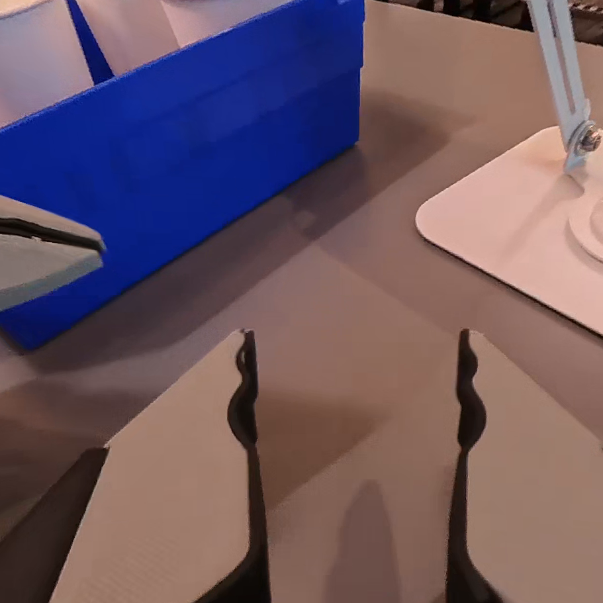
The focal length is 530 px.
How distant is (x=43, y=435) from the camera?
0.830 ft

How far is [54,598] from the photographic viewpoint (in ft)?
0.21

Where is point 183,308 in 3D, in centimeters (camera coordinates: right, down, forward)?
(-6.3, 0.8, 30.6)

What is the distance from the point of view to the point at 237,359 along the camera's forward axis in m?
0.12

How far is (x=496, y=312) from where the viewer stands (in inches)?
10.37

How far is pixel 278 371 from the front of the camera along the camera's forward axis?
0.26m

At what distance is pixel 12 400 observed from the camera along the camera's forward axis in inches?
10.75

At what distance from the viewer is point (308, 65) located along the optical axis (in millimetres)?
345

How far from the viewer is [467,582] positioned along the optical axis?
0.06 meters

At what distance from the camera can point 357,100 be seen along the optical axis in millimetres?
392
